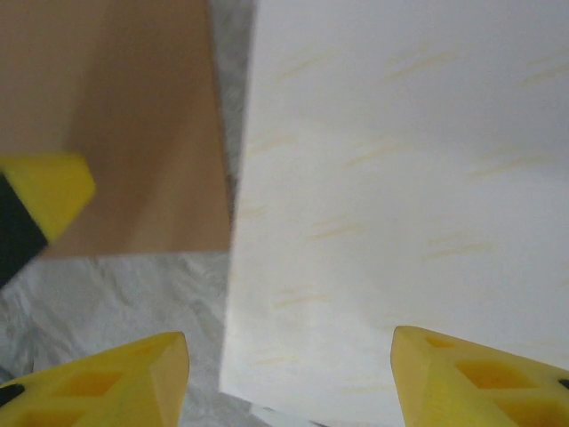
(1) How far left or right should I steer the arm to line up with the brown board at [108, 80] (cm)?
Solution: Left 15.1 cm
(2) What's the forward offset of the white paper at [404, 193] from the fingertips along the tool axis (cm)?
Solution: 9.8 cm
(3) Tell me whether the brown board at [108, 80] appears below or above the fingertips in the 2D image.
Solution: Above
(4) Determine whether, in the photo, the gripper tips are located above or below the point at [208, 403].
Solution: Above
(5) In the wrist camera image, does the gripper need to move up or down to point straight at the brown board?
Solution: Up
